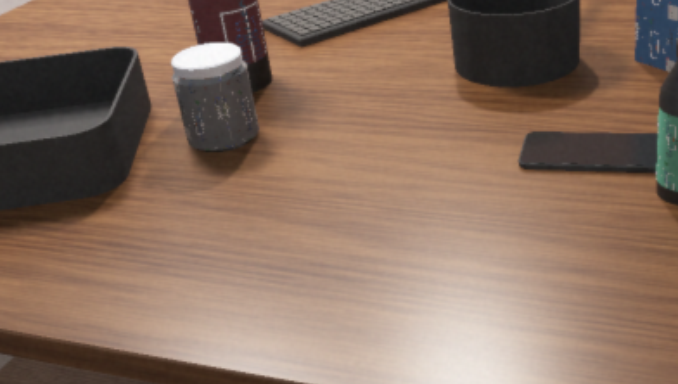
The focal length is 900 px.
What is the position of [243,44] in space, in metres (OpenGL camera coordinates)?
(-0.122, 0.191, -1.170)

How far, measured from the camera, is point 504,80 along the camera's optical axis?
3.633 ft

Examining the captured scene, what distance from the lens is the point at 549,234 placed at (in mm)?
812

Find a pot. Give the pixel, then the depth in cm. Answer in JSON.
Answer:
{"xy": [518, 37], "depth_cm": 107.3}

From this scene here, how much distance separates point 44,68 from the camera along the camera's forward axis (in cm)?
120.9

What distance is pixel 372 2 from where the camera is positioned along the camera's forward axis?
142.4cm

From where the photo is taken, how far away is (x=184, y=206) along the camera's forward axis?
0.95 m

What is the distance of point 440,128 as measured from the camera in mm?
1034

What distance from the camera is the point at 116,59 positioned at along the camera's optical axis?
120.7 centimetres

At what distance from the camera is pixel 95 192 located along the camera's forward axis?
1.00 m

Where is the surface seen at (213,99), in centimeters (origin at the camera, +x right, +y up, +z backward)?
(-13.9, 10.4, -102.0)

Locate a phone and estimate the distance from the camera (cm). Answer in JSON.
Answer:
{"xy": [590, 151], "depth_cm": 92.0}

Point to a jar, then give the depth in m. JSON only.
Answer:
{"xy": [215, 97], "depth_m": 1.019}
